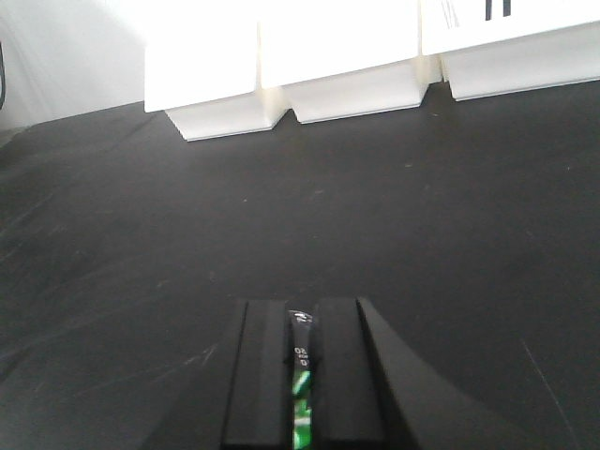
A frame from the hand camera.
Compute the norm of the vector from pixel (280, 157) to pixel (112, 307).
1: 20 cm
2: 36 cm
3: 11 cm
1

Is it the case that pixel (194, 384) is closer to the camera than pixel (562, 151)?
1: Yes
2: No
1

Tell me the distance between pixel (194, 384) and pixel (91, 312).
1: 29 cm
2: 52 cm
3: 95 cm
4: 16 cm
1

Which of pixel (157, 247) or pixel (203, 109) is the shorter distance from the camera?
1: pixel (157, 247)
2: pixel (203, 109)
1

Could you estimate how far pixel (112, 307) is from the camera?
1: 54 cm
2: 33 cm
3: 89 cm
2

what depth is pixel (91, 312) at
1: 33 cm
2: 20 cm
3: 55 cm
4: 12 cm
1

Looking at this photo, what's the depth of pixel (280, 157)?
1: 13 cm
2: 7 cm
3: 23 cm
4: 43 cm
4

